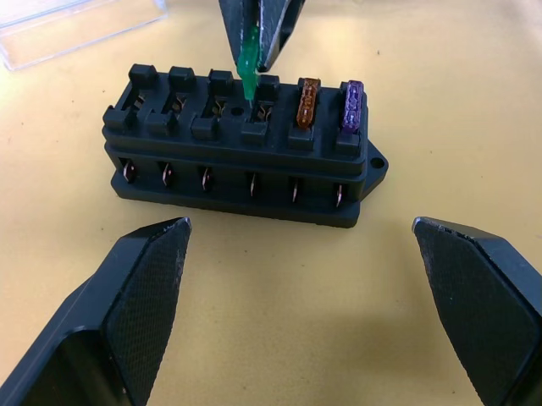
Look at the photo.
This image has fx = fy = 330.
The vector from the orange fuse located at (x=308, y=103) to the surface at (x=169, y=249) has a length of 6 cm.
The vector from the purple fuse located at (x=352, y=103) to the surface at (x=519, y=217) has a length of 7 cm.
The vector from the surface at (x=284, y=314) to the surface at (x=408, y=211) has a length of 6 cm.
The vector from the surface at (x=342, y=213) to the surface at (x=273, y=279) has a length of 3 cm.
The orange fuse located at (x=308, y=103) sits 11 cm from the camera.
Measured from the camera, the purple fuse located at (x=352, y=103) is 11 cm away.
